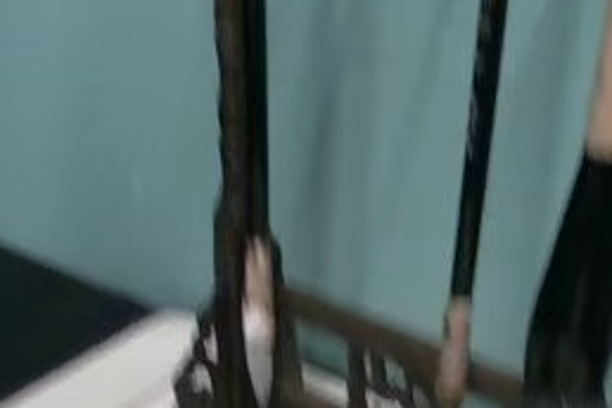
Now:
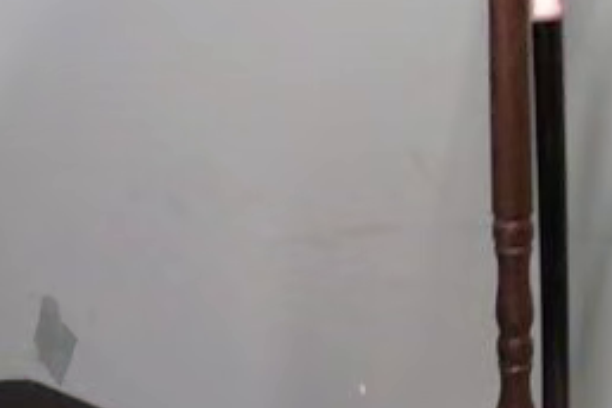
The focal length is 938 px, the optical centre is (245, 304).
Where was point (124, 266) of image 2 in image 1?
out of view
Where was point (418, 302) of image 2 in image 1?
[183, 99]
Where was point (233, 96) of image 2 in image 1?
out of view
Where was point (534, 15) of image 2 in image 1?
out of view
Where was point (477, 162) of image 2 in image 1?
out of view
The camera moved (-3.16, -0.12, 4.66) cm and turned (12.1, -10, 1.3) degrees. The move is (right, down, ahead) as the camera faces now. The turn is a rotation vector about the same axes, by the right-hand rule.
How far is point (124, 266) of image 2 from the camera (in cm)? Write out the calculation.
Match in image 1: out of view, so can't triangulate
Depth by eye ≈ 64.7 cm
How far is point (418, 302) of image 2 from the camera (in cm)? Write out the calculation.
Match in image 1: (183, 99)
Lens distortion: small
Corrected for the turn = (183, 99) rotated by (-12.1, 10, -1.3) degrees = (345, 300)
Parallax in x = 345 − 418 = -73 px
Pixels from centre = 345 − 245 = 100 px
Depth = (focal length × move right − pixels from centre × move ahead) ÷ parallax = (938 × (-3.16) − 100 × 4.66) ÷ (-73) = (-2964.08 − 466) ÷ (-73) = -3430.08 ÷ (-73) = 47.0 cm
